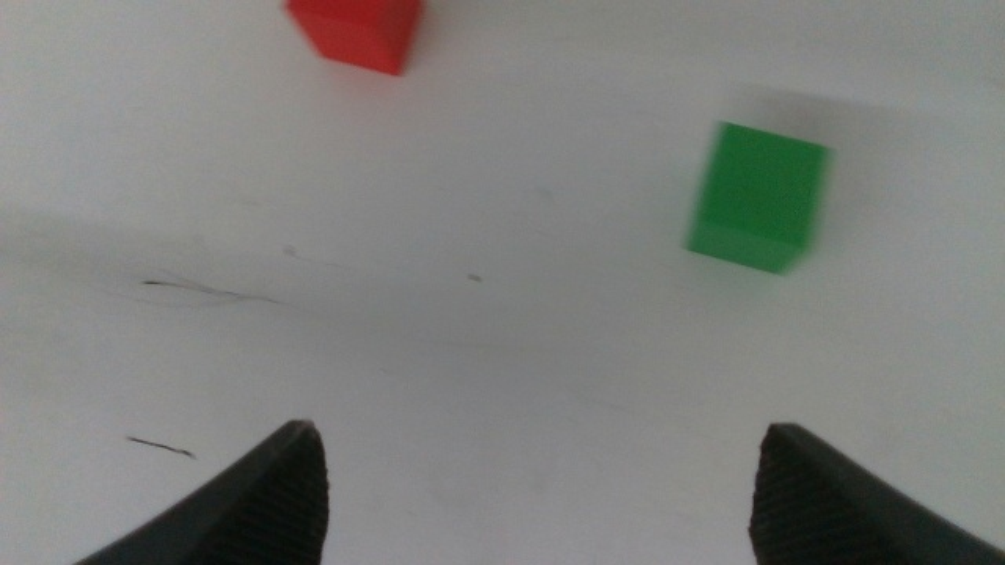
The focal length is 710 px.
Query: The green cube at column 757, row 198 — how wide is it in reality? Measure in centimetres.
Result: 5 centimetres.
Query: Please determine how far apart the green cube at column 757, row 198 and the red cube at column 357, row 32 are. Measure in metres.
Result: 0.21 metres.
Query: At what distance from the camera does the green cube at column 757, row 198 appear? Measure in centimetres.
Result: 31 centimetres.
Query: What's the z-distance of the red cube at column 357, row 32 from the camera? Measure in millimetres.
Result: 367 millimetres.
